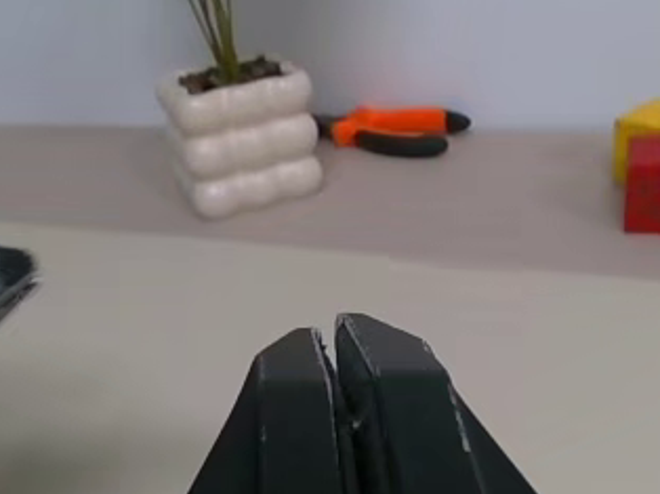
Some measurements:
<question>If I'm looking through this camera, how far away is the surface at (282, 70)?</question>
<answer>About 53.0 centimeters</answer>
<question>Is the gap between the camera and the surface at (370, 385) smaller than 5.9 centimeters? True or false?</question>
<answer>False</answer>
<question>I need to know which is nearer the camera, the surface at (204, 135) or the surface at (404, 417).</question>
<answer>The surface at (404, 417)</answer>
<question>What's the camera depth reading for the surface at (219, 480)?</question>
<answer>About 7.0 centimeters</answer>
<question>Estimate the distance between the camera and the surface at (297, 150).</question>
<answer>About 52.9 centimeters</answer>
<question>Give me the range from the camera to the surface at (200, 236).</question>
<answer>About 50.8 centimeters</answer>
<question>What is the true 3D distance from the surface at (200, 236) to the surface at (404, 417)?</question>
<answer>About 44.5 centimeters</answer>
